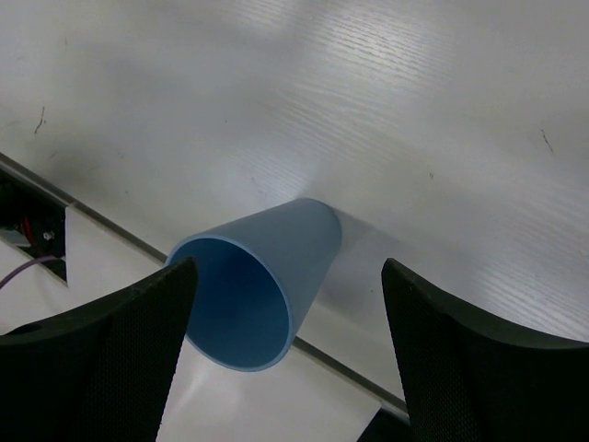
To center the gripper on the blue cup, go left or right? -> left
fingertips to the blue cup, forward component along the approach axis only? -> Still 1.9 cm.
